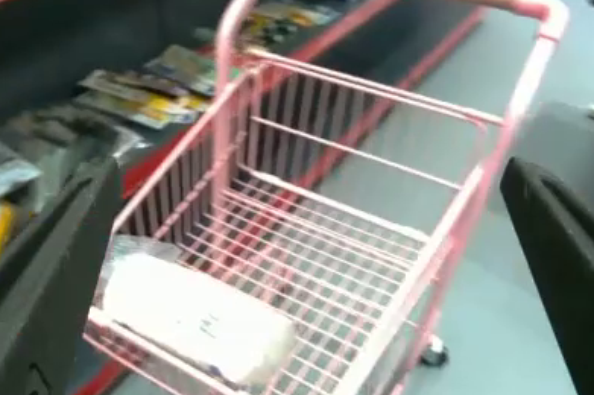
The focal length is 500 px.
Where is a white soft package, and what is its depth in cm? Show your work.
Pixel: (175, 306)
Endpoints: (110, 275), (283, 361)
Size in pixels = √((283 − 110)² + (361 − 275)²) = 193 px
Real size ≈ 18.7 cm
Distance from the camera = focal length × real size / size in pixels = 500 × 18.7 / 193 = 48.4 cm
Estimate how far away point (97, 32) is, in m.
1.130
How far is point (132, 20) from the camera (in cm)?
119.3
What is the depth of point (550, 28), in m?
0.590
